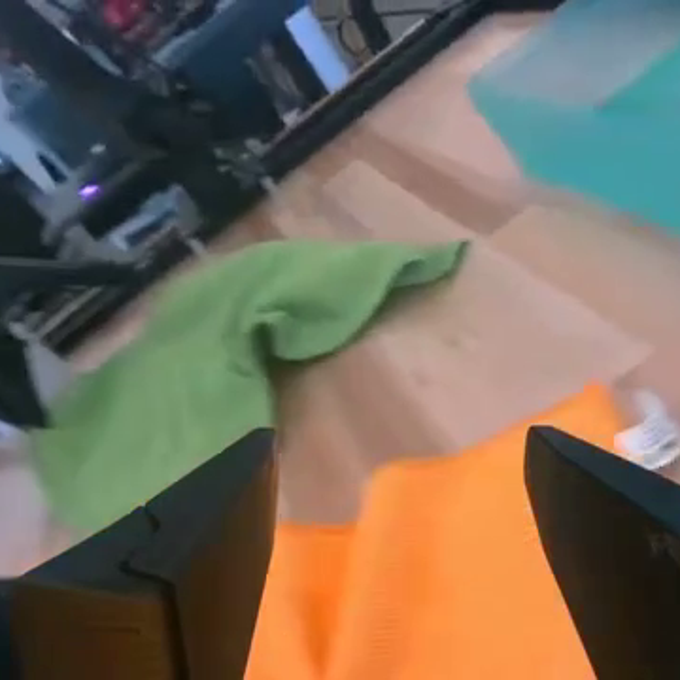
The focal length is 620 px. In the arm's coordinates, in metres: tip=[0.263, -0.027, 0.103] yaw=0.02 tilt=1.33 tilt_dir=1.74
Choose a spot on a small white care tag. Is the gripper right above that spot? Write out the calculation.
Small white care tag: pixel (654, 441)
Spot straight below the gripper: below the image
Error right in the image: about 0.044 m
Error up in the image: about 0.077 m
Image right, in the arm's axes = (cos(yaw), sin(yaw)) = (cos(0.02), sin(0.02)) = (1.000, 0.020)
Image up, in the arm's axes = (-sin(yaw), cos(yaw)) = (-0.020, 1.000)
Move = error right * image right + error up * image up = 0.044 * (1.000, 0.020) + 0.077 * (-0.020, 1.000) = (0.042, 0.078) m
New position = tip + move = (0.263, -0.027) + (0.042, 0.078) = (0.305, 0.051) m
Length of the move = sqrt(0.042^2 + 0.078^2) = 0.089 m
Lined up (within 0.02 m)? 0.089 >= 0.02, so no
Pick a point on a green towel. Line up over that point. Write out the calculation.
Green towel: pixel (280, 303)
Spot straight below the gripper: below the image
Error right in the image: about -0.122 m
Error up in the image: about 0.269 m
Image right, in the arm's axes = (cos(yaw), sin(yaw)) = (cos(0.02), sin(0.02)) = (1.000, 0.020)
Image up, in the arm's axes = (-sin(yaw), cos(yaw)) = (-0.020, 1.000)
Move = error right * image right + error up * image up = -0.122 * (1.000, 0.020) + 0.269 * (-0.020, 1.000) = (-0.127, 0.267) m
New position = tip + move = (0.263, -0.027) + (-0.127, 0.267) = (0.136, 0.240) m
Length of the move = sqrt((-0.127)^2 + 0.267^2) = 0.296 m
Lined up to begin with (within 0.02 m)? 0.296 >= 0.02, so no
